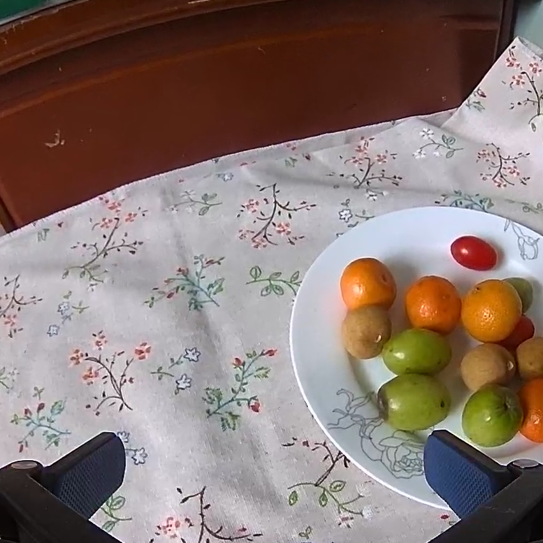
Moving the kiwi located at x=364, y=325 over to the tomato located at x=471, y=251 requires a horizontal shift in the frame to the right.
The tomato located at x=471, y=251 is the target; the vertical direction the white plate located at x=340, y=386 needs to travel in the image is up.
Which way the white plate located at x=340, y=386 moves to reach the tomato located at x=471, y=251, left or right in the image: right.
